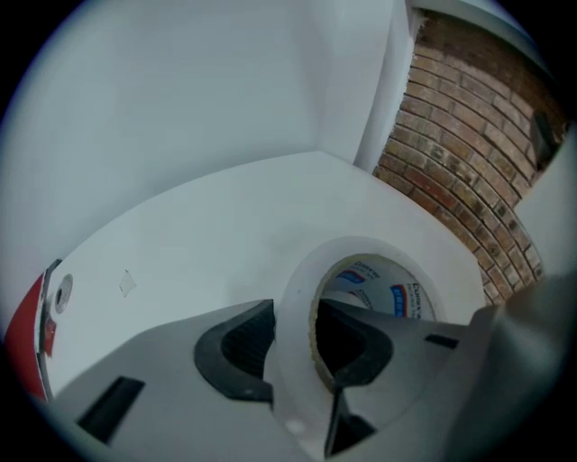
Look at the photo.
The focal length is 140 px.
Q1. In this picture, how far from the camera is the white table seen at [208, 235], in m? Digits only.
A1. 0.172

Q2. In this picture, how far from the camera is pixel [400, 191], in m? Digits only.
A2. 0.452

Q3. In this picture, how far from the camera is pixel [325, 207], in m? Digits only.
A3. 0.238

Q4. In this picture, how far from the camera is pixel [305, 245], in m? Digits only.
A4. 0.185

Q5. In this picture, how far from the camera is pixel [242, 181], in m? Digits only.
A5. 0.253

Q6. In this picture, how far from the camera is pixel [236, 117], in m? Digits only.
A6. 0.229

